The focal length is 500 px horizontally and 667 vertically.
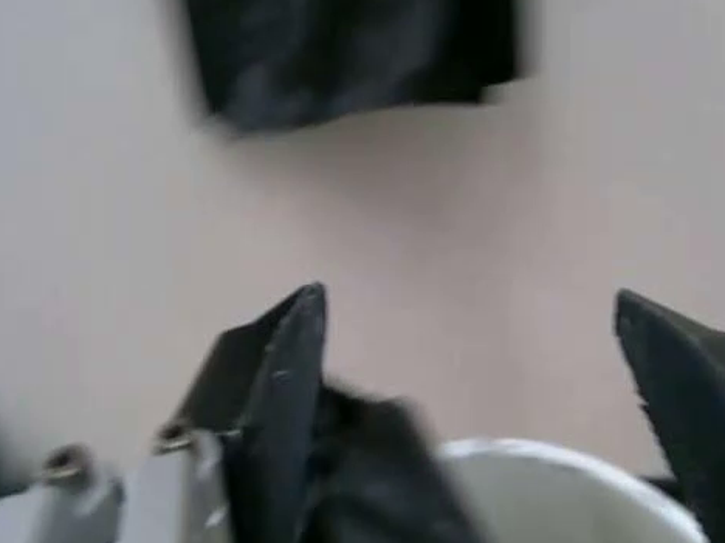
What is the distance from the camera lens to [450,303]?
1.734 feet

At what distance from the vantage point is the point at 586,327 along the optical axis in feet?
1.620

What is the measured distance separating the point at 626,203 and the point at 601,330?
10.2cm

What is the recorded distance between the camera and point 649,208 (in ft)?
1.451

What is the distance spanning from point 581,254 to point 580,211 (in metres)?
0.033

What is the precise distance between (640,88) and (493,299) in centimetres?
19.7

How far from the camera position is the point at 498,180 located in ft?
1.559

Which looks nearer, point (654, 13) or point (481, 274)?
point (654, 13)

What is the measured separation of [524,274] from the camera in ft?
1.626

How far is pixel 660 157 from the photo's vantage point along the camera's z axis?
0.426 metres

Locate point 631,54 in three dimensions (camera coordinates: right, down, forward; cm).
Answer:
(22.5, -13.6, 41.0)

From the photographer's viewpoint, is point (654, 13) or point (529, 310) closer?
point (654, 13)

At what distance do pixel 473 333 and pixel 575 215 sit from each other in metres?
0.139

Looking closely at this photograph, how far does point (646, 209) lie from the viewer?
44.3 centimetres

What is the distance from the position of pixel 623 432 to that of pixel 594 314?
117 mm

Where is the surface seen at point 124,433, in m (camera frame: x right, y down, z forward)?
(-0.297, 0.155, 0.655)

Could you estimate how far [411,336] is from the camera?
55.2 cm

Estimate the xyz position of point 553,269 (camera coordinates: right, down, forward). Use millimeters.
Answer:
(190, -1, 486)

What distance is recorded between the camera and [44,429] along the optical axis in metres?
0.673

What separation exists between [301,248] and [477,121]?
20.5cm
